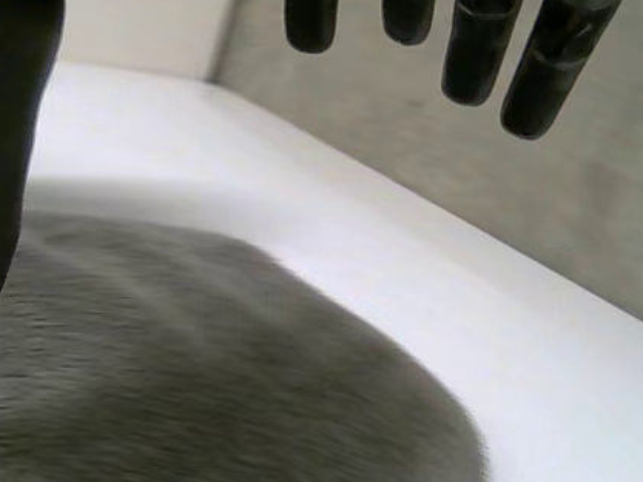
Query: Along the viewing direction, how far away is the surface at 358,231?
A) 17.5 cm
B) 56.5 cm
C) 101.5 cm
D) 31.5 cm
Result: B
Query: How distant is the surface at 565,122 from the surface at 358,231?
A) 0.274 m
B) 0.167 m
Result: A
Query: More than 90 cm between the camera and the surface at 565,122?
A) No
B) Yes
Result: A
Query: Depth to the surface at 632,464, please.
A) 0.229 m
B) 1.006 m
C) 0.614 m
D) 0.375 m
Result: D
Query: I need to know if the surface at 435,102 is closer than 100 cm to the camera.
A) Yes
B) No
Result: A
